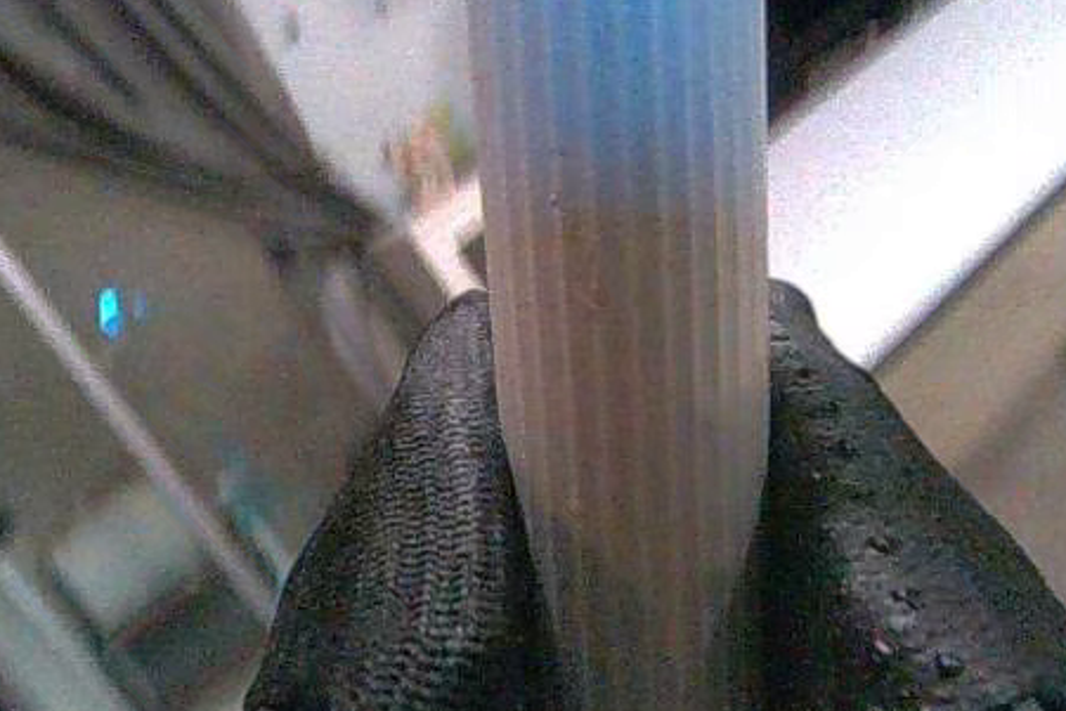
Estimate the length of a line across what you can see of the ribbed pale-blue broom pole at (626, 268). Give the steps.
Real span ~ 1.9 cm
Opposite edges: (491, 271), (765, 266)
Apparent span = sqrt((765 - 491)**2 + (271 - 266)**2) = 274 px
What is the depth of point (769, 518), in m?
0.069
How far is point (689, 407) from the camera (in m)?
0.063
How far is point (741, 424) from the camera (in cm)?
6.6
